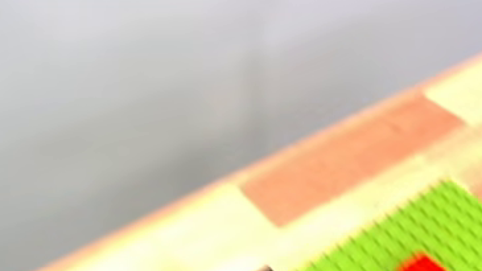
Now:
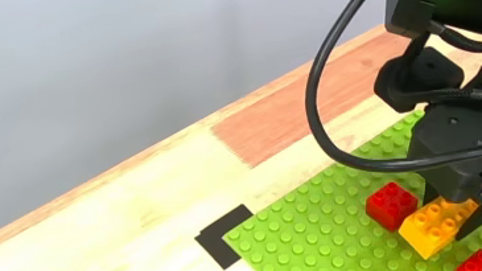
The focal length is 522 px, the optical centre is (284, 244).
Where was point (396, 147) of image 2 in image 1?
[424, 214]
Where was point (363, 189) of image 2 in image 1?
[392, 258]
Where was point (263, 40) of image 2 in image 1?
[284, 91]
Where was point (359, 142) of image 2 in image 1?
[388, 207]
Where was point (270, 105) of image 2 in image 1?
[298, 165]
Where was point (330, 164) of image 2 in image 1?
[359, 230]
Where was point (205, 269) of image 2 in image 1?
out of view
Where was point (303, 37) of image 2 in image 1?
[322, 90]
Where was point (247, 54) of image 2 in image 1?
[267, 105]
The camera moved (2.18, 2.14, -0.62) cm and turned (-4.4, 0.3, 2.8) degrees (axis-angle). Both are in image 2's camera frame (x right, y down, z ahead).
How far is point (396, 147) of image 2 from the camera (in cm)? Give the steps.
Same point in image 1: (424, 214)
Lens distortion: small
Corrected for the turn = (424, 214) rotated by (4.4, -0.3, -2.8) degrees = (420, 167)
Shift in x = 420 - 396 = 24 px
Pixels from centre = 420 - 284 = 136 px
Depth = (focal length * move right - pixels from centre * move ahead) / shift = (522 * 2.18 - 136 * (-0.62)) / 24 = (1137.96 - (-84.32)) / 24 = 1222.28 / 24 = 50.9 cm
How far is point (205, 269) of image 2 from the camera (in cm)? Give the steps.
Same point in image 1: out of view, so can't triangulate
Depth by eye ≈ 43.8 cm
